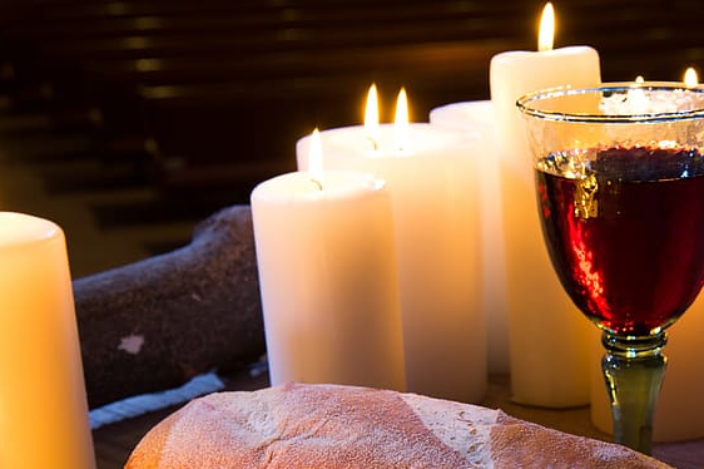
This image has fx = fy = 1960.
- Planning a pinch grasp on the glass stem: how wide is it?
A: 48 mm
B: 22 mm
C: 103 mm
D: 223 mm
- B
